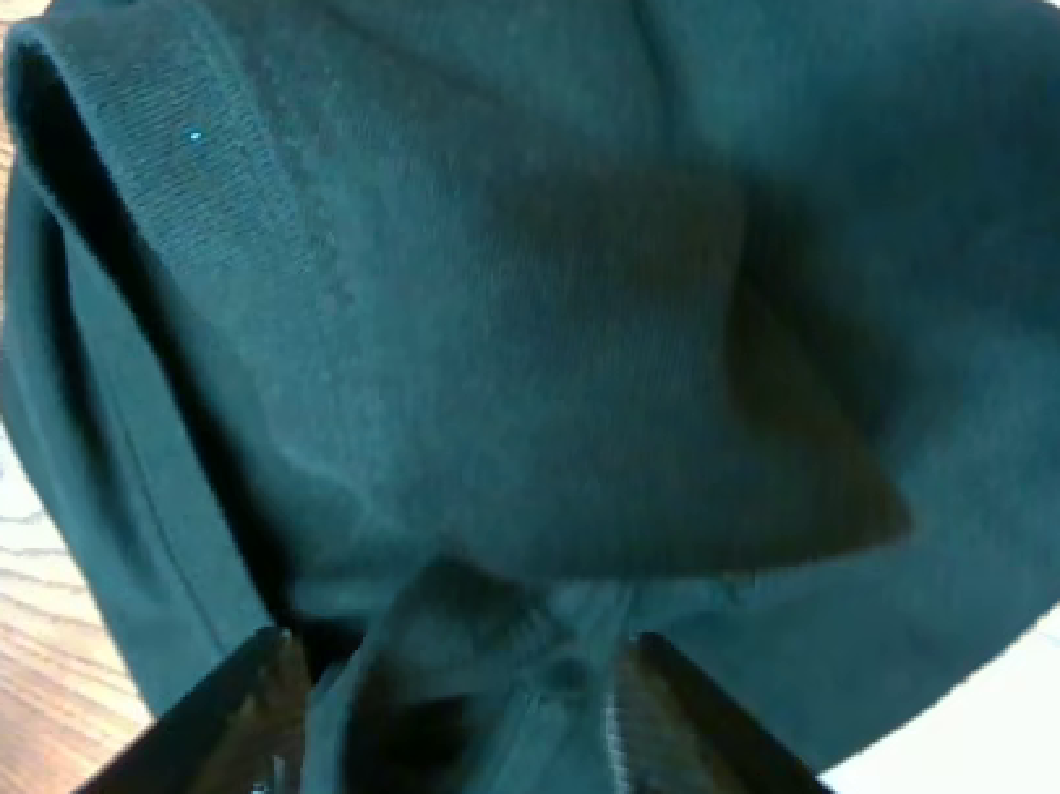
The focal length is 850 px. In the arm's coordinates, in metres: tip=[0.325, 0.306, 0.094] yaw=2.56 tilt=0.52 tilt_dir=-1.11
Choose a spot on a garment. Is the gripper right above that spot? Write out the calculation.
Garment: at (638, 275)
Spot straight below the gripper: (552, 572)
Offset right in the picture ≈ 0.008 m
Offset up in the picture ≈ 0.042 m
Picture right, in the arm's axes = (cos(yaw), sin(yaw)) = (cos(2.56), sin(2.56)) = (-0.836, 0.549)
Picture up, in the arm's axes = (-sin(yaw), cos(yaw)) = (-0.549, -0.836)
Move = offset right · picture right + offset up · picture up = 0.008 · (-0.836, 0.549) + 0.042 · (-0.549, -0.836) = (-0.030, -0.031) m
Goal = tip + move = (0.325, 0.306) + (-0.030, -0.031) = (0.295, 0.275) m
Length of the move = √((-0.030)² + (-0.031)²) = 0.043 m
Lined up (within 0.02 m)? 0.043 ≥ 0.02, so no
